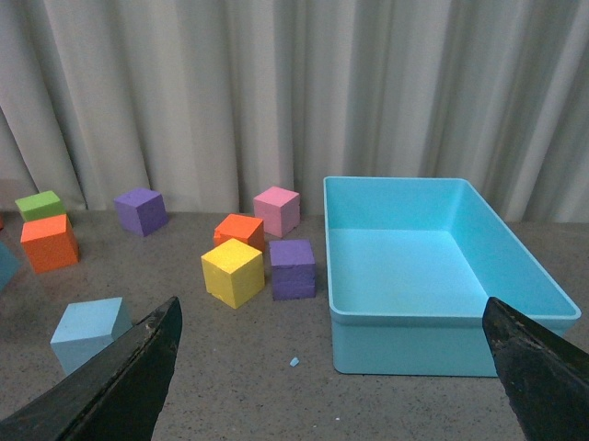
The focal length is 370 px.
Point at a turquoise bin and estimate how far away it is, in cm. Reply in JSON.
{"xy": [420, 252], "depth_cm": 60.3}
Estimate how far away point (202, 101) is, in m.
0.617
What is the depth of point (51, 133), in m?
0.643
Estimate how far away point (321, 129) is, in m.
0.683
